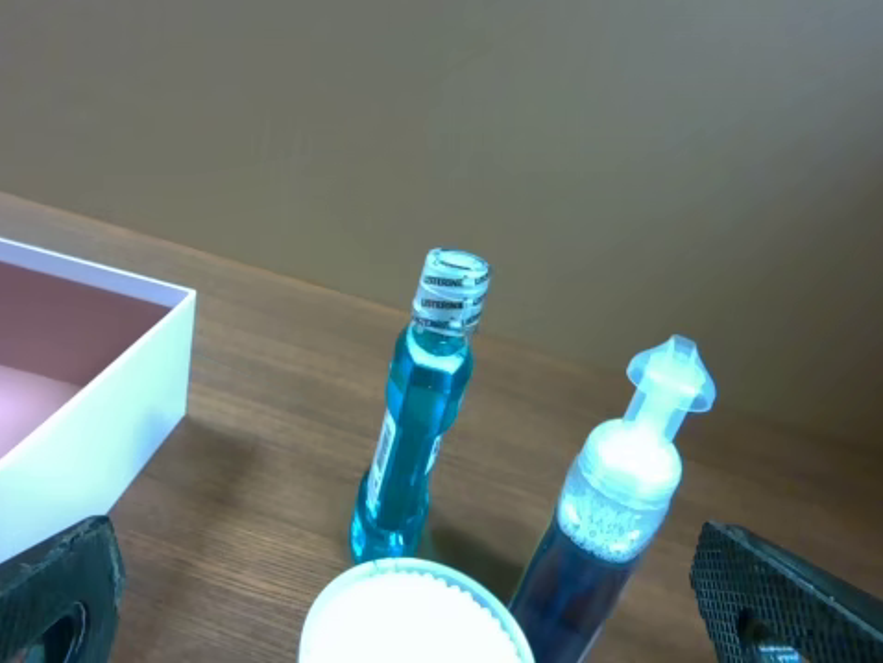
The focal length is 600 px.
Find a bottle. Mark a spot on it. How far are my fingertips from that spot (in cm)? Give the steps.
Where the fingertips would meet: at (421, 548), depth ≈ 9.5 cm
Bottle: at (627, 468), depth ≈ 24.4 cm
Ahead = object depth − fingertip depth = 24.4 − 9.5 = 14.9 cm
Right of the fingertips ≈ 8.3 cm
Down from the fingertips ≈ 2.2 cm
Total distance = √(ahead² + right² + down²) = √(14.9² + 8.3² + 2.2²) = 17.2 cm
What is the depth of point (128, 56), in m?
0.577
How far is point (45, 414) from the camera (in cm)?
36.5
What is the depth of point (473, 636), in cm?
21.0
